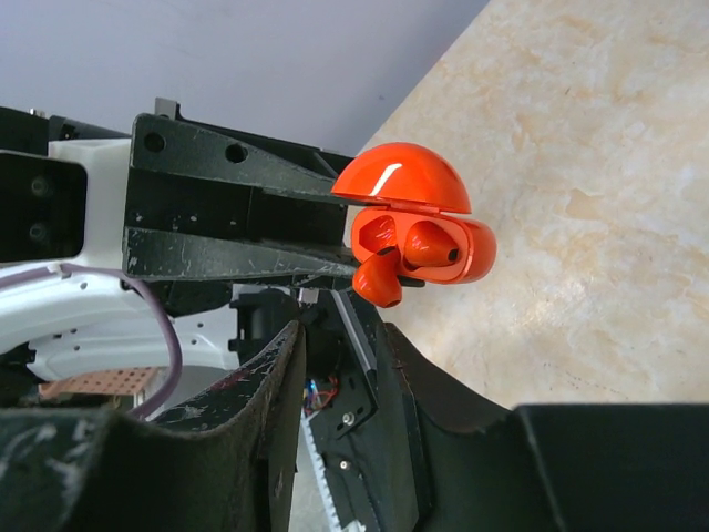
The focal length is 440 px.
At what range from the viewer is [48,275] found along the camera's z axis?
33.5cm

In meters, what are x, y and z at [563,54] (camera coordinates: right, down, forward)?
(0.226, -0.233, 0.466)

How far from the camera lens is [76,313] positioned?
36.4 cm

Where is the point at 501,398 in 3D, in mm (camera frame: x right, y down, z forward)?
(134, 118, 396)

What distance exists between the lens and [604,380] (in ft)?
1.123

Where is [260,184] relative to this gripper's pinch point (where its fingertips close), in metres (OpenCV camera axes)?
(-0.032, -0.053, 0.018)

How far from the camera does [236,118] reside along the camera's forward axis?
2.055ft

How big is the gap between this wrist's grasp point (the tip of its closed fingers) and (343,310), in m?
0.431

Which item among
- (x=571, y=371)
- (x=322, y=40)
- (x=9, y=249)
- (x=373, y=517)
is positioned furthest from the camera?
(x=322, y=40)

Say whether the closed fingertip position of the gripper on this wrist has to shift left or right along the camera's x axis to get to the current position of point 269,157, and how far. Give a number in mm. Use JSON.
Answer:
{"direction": "left", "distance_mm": 29}

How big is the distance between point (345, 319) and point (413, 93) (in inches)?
13.24

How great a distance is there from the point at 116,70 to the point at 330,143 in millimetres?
312

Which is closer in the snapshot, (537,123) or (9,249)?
(9,249)

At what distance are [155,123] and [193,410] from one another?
135 mm

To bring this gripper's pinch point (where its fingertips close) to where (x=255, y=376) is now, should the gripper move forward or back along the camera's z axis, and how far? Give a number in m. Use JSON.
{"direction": "back", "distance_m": 0.055}

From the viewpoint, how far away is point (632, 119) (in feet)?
1.286

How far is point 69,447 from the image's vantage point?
0.031 metres

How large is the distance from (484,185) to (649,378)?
0.822 feet

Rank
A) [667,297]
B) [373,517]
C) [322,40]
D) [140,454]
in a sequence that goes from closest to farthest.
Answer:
1. [140,454]
2. [667,297]
3. [373,517]
4. [322,40]

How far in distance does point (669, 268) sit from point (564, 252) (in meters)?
0.083

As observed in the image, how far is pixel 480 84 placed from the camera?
1.761 feet

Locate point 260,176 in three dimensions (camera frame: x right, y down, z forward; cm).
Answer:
(-3.6, -3.6, 16.7)

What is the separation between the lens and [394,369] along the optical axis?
101 mm

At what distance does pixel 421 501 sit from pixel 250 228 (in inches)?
6.12

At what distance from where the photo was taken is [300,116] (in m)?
0.658

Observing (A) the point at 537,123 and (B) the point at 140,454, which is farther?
(A) the point at 537,123

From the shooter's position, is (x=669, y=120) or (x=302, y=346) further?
(x=669, y=120)
